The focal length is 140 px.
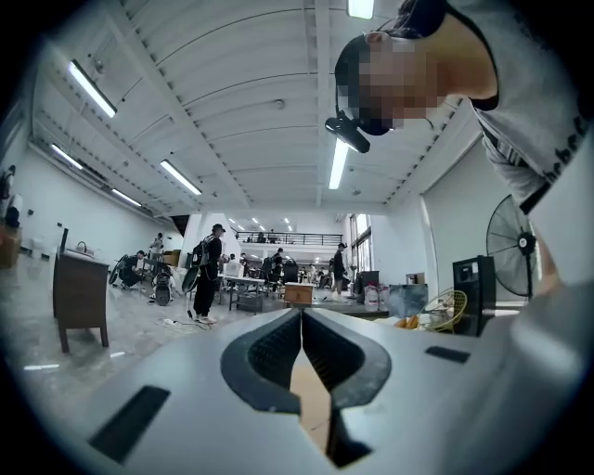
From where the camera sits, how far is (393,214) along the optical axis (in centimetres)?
314.8

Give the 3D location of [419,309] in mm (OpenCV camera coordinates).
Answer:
(2023, 1192, 1767)

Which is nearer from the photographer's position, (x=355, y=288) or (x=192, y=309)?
(x=192, y=309)

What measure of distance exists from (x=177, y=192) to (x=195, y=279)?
9.780ft

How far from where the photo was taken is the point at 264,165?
96.69 inches

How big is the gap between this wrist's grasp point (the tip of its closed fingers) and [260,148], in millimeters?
2593

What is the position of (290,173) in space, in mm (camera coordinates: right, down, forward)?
(-176, -1324, 2646)

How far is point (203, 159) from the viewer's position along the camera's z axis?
2188 mm

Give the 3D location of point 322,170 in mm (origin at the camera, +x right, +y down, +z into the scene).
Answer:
(426, -1235, 2341)

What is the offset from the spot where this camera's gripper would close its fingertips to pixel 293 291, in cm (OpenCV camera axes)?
(-11.3, 105.5, 269.4)

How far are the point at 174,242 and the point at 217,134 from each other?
14.999 ft

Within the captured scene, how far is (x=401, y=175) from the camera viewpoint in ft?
7.699

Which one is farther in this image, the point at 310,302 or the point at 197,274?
the point at 310,302

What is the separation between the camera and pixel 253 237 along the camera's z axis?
625.7cm

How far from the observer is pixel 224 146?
195.6 centimetres

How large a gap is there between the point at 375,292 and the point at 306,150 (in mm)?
3195

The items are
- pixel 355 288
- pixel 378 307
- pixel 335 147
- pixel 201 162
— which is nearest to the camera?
pixel 335 147

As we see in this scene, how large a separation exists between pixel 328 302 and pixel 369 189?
2.888m

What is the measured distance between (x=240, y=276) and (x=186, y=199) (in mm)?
2810

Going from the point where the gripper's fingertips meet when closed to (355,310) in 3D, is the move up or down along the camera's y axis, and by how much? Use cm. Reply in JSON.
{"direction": "down", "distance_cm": 147.3}

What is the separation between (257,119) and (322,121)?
900mm

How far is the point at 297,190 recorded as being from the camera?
322.7 centimetres

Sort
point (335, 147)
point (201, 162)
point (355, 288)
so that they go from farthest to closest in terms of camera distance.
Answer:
point (355, 288), point (201, 162), point (335, 147)

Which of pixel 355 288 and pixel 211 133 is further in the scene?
pixel 355 288

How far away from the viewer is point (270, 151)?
2130 mm

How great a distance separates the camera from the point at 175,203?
380.3cm

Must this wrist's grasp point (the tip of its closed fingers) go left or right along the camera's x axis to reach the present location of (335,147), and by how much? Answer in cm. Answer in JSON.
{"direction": "right", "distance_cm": 47.9}
